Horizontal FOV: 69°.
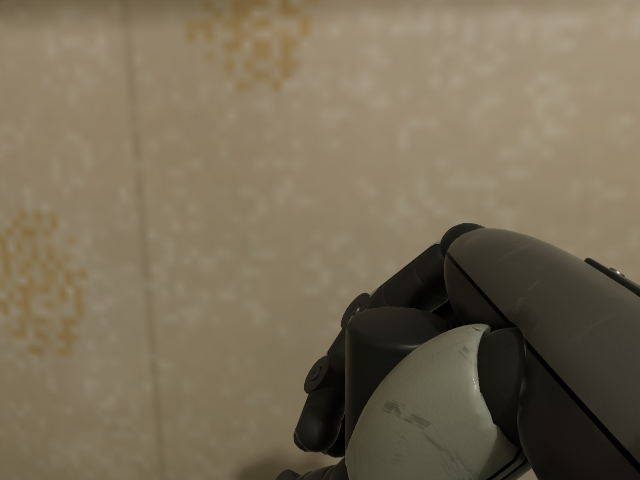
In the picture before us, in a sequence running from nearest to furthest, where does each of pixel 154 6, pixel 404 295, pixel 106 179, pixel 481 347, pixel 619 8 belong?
pixel 481 347 < pixel 404 295 < pixel 619 8 < pixel 154 6 < pixel 106 179

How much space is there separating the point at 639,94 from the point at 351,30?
6.00 inches

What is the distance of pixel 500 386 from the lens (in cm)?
7.0

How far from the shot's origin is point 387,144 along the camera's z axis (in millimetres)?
262

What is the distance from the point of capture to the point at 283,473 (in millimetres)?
116

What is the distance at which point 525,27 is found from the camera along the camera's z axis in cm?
24.1

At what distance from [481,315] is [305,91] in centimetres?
20.6

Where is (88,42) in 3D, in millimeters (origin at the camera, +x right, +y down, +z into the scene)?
(-135, -115, 274)

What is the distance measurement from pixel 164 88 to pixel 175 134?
27 mm

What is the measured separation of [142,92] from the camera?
27.5cm

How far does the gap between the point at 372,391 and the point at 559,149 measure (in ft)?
0.684

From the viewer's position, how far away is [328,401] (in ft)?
0.419

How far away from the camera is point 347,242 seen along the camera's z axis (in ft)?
0.905

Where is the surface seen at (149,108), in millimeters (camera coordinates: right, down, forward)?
(-101, -78, 276)

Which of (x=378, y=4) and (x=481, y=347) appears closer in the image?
(x=481, y=347)

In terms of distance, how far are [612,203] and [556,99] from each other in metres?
0.064

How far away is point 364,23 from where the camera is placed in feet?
0.825

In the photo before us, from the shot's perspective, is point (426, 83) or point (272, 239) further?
point (272, 239)

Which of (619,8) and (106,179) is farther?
(106,179)

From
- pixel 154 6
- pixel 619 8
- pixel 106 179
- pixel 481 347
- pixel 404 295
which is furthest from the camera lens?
pixel 106 179

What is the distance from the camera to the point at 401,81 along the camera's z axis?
10.03 inches

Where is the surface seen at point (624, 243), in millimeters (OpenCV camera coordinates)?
(166, 2, 255)

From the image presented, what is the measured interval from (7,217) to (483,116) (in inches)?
11.77
